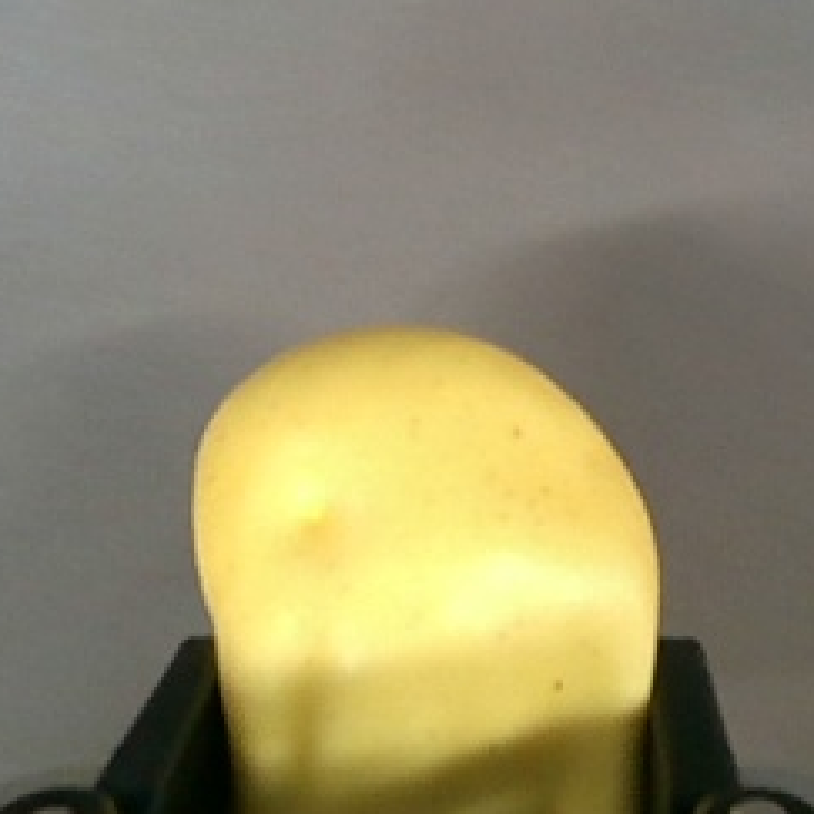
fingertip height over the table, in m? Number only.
0.090
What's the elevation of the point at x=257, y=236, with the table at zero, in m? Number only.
0.000
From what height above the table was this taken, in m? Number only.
0.243
